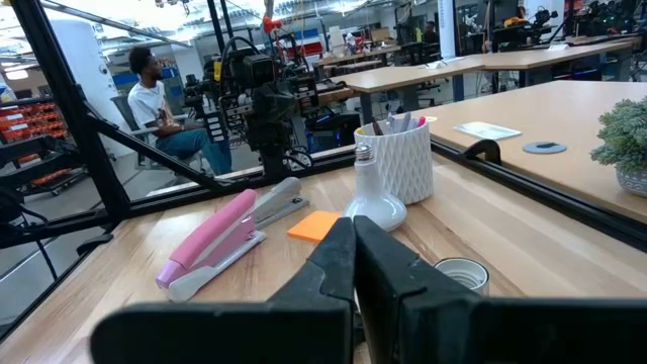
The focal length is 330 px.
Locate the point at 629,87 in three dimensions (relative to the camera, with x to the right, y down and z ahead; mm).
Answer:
(942, -290, 1029)

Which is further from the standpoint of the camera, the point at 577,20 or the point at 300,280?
the point at 577,20

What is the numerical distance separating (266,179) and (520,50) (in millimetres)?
3678

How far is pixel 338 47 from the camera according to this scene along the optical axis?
4.294 metres

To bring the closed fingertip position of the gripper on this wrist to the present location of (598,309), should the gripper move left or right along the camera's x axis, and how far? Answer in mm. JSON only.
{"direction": "right", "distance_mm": 19}

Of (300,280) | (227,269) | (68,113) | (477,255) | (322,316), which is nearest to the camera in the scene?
(322,316)

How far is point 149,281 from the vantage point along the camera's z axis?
45.5cm

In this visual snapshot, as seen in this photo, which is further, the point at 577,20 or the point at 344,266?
the point at 577,20

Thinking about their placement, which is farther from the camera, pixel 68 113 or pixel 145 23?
pixel 145 23

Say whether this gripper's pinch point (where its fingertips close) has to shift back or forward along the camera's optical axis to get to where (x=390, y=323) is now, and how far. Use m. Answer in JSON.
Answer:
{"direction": "back", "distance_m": 0.042}

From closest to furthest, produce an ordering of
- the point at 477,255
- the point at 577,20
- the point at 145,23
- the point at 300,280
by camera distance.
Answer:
the point at 300,280, the point at 477,255, the point at 577,20, the point at 145,23

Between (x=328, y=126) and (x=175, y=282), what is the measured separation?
2350 mm

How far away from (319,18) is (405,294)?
469.4cm

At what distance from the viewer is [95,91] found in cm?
379.6

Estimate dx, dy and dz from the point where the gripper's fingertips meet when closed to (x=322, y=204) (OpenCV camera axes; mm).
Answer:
(-19, 24, 480)

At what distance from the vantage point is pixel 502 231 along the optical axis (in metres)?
0.410

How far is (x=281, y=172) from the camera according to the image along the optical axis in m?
0.738

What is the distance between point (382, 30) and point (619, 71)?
275.7 centimetres

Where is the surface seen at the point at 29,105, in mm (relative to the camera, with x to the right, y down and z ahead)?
(-3069, -770, 3391)

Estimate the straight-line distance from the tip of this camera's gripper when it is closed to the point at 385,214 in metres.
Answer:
0.339

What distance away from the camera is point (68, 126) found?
25.13 inches

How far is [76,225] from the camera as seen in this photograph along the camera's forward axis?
71.6cm

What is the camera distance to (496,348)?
0.120 ft

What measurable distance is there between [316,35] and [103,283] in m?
4.168

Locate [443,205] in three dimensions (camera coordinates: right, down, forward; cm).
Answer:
(17.5, 3.8, 50.0)

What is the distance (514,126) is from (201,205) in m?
0.786

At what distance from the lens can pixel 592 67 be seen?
2694mm
